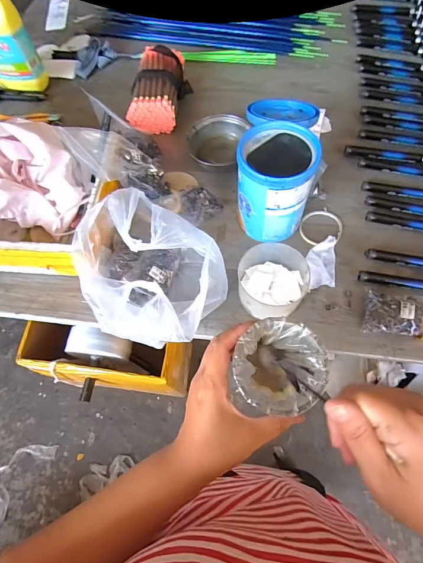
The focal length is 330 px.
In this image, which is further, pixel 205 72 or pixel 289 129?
pixel 205 72

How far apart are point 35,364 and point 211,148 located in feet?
2.57

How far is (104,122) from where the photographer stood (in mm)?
633

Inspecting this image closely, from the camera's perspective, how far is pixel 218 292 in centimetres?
58.4

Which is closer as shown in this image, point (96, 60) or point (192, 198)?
point (192, 198)

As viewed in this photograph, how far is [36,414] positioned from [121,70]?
48.56 inches

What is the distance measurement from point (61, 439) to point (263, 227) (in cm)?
114.7

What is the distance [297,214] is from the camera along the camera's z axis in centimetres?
59.6

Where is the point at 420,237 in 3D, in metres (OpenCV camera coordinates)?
(0.389, -0.083, 0.620)

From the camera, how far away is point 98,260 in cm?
60.2

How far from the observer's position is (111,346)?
39.39 inches

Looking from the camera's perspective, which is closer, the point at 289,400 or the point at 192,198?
the point at 289,400

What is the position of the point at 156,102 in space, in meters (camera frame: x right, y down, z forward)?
(-0.121, -0.392, 0.731)

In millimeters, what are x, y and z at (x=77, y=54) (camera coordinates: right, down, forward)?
(-367, -622, 912)

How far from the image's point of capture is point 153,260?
0.61m

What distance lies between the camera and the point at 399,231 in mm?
628

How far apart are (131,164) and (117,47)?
0.51 meters

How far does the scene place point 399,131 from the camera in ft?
2.42

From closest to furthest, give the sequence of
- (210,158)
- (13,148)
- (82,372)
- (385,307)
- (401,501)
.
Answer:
(401,501) → (385,307) → (13,148) → (210,158) → (82,372)

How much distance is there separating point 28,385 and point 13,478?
12.68 inches

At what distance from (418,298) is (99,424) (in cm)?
115.1

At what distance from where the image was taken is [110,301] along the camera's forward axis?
0.55 meters

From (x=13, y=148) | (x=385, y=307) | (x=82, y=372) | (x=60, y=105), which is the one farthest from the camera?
(x=82, y=372)
